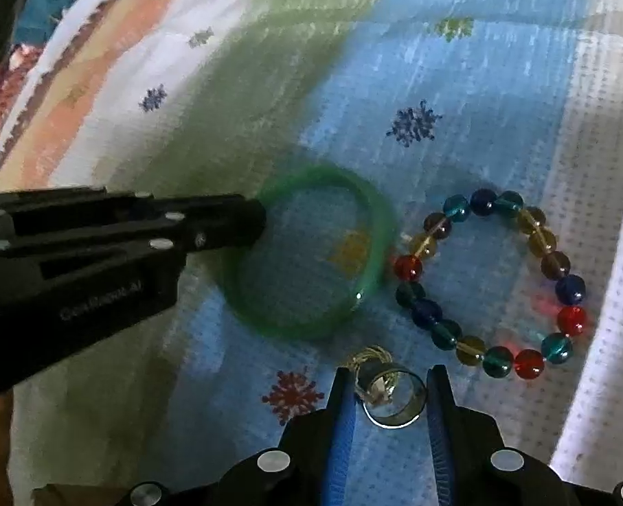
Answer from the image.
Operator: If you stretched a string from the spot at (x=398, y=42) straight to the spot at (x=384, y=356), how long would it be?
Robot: They're about 148 mm apart.
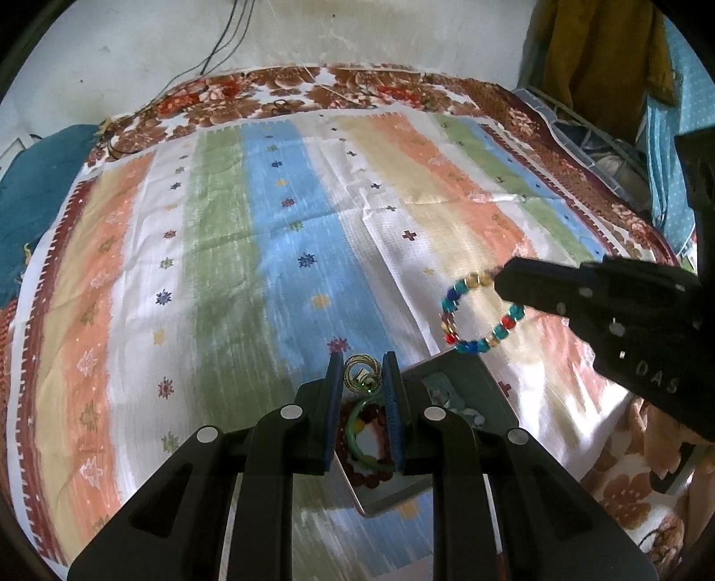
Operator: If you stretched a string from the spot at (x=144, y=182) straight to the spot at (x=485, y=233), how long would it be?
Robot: They're about 640 mm apart.
